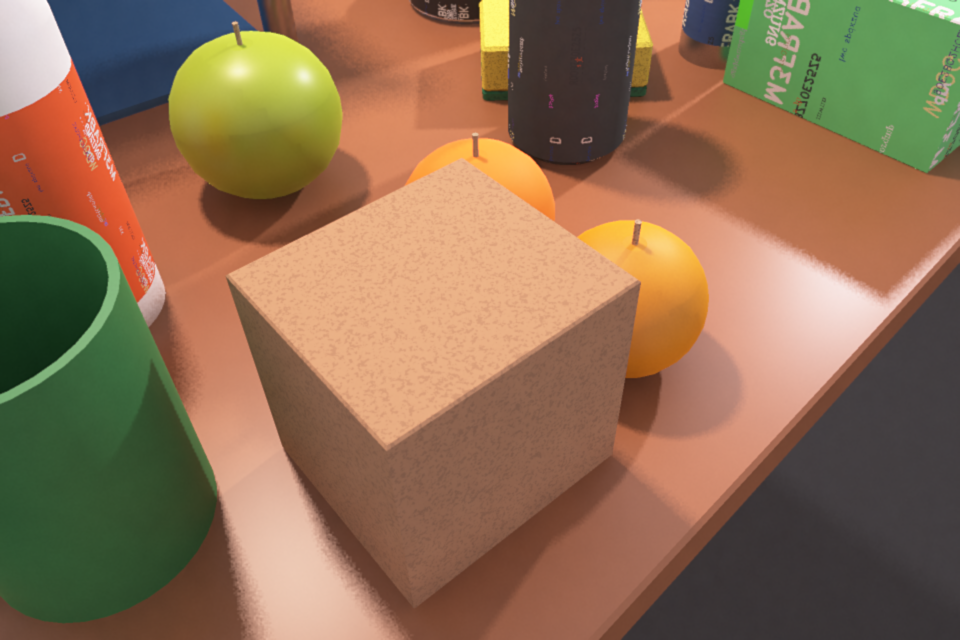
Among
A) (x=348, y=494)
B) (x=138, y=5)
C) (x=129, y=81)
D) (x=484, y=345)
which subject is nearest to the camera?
(x=484, y=345)

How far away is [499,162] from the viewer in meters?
0.332

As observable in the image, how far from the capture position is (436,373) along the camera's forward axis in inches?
8.54

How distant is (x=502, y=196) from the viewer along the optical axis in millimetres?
269

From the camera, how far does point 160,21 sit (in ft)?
1.788

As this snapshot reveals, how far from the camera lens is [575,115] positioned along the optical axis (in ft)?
1.325

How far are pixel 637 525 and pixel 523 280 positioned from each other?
0.103 m

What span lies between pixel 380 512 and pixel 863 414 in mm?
1321

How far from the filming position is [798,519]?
1.237m

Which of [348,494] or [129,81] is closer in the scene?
[348,494]

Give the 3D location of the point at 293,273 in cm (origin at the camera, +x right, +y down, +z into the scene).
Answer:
(-5.6, -1.4, 24.5)

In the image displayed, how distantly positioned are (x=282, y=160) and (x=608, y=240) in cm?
16.3

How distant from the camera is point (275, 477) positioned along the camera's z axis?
0.988 feet

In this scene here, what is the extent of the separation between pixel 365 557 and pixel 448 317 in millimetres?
99

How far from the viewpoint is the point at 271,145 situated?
1.215 ft

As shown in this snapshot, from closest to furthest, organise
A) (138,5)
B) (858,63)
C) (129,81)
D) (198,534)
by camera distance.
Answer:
(198,534), (858,63), (129,81), (138,5)

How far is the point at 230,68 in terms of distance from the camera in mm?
364

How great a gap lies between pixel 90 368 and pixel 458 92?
32.5 centimetres

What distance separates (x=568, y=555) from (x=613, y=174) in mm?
219

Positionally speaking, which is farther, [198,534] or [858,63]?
[858,63]

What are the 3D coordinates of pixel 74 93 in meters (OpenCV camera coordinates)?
(-0.143, -0.080, 0.289)

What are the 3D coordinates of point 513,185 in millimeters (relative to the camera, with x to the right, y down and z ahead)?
(13, -54, 327)

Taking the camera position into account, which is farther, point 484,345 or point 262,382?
point 262,382
